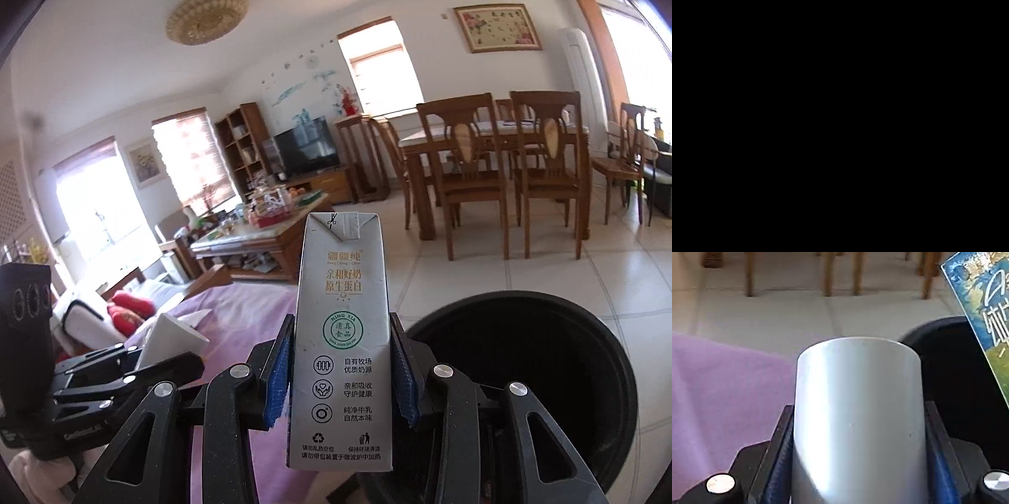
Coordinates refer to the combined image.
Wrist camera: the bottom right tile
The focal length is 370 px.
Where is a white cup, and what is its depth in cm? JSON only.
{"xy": [858, 431], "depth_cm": 9.3}
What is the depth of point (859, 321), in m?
1.722
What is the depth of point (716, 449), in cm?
23.5
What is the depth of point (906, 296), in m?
1.978
